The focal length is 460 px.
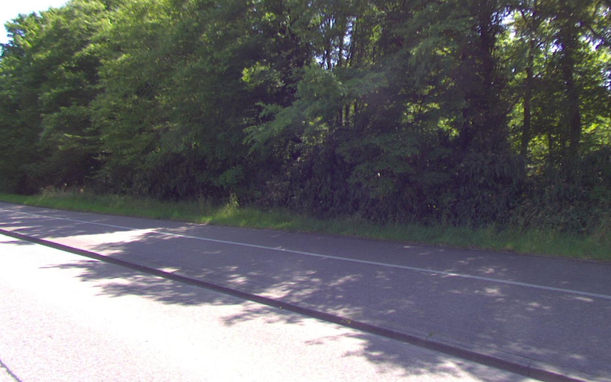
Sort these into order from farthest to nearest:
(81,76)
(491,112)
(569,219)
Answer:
(81,76), (491,112), (569,219)

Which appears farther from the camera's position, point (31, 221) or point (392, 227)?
point (31, 221)

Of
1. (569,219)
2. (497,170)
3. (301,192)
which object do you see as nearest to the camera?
(569,219)

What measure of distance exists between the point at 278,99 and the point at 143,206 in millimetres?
7555

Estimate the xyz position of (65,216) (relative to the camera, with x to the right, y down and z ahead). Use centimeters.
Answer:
(-1125, 112, 2241)

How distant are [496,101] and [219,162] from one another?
10.8m

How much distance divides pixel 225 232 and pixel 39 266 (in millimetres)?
4986

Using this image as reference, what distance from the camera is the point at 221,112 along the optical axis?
1818cm

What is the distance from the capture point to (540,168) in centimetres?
1419

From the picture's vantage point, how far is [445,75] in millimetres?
11664

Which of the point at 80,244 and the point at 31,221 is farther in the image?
the point at 31,221

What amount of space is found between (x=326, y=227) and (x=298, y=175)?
4.69 metres

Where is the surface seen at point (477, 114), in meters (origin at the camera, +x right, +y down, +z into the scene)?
(5.48, -2.37, 14.08)

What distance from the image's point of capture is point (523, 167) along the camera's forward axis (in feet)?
40.7

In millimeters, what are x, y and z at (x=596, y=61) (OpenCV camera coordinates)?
(8271, -3581, 12275)

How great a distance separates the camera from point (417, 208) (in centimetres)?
1247

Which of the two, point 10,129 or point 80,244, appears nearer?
point 80,244

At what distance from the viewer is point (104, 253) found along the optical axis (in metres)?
10.6

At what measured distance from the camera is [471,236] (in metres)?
9.75

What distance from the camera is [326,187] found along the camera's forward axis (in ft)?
50.3

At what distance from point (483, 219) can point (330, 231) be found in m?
4.03

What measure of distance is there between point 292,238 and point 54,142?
21.0 m

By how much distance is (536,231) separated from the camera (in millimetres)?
10546
